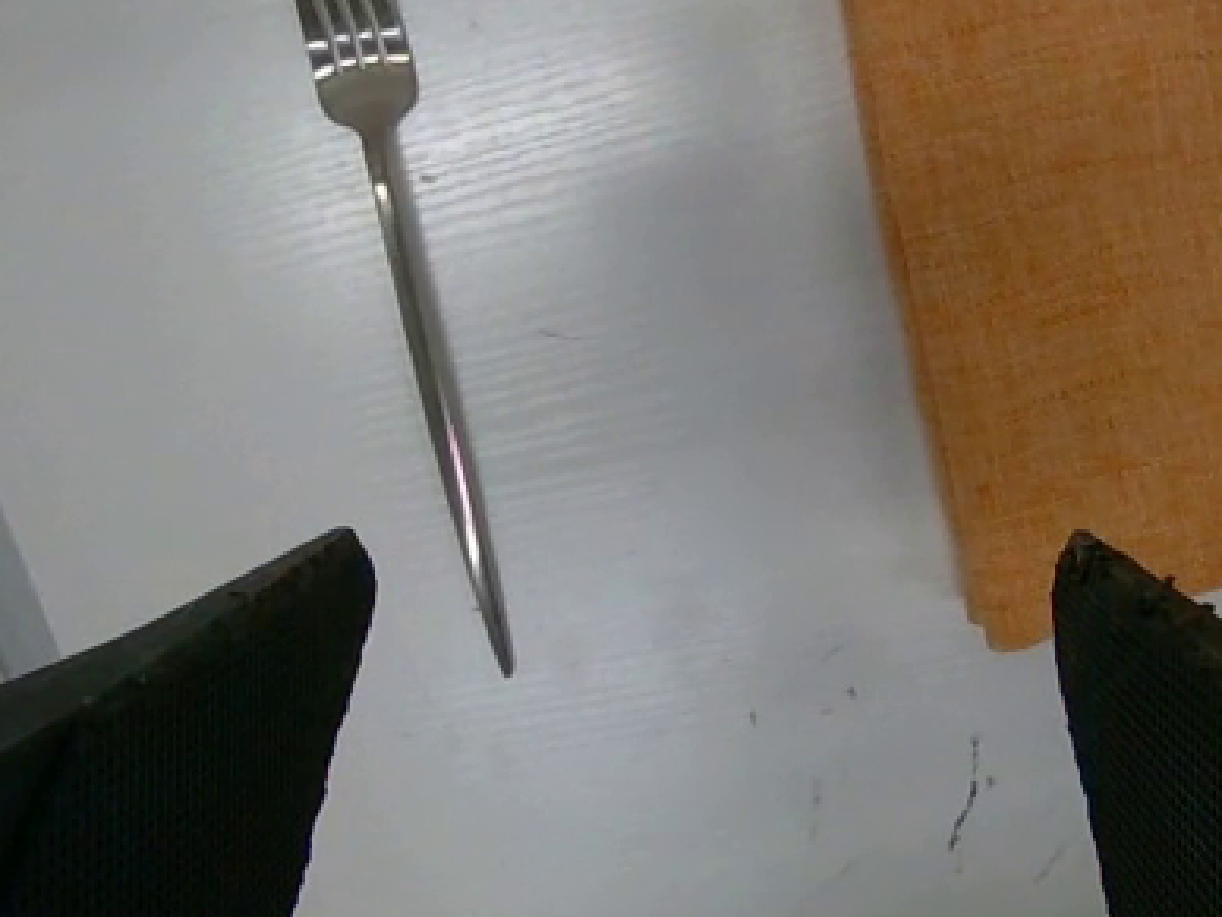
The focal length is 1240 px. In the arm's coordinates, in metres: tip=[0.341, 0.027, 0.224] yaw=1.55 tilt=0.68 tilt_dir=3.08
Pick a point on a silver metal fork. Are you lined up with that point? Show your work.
Silver metal fork: at (357, 42)
Spot straight below the gripper: (712, 324)
Gap right in the image ≈ -0.097 m
Gap up in the image ≈ 0.077 m
Image right, in the arm's axes = (cos(yaw), sin(yaw)) = (cos(1.55), sin(1.55)) = (0.021, 1.000)
Image up, in the arm's axes = (-sin(yaw), cos(yaw)) = (-1.000, 0.021)
Move = gap right × image right + gap up × image up = -0.097 × (0.021, 1.000) + 0.077 × (-1.000, 0.021) = (-0.079, -0.095) m
Target = tip + move = (0.341, 0.027) + (-0.079, -0.095) = (0.262, -0.068) m
Distance to move = √((-0.079)² + (-0.095)²) = 0.124 m
Lined up (within 0.02 m)? 0.124 ≥ 0.02, so no
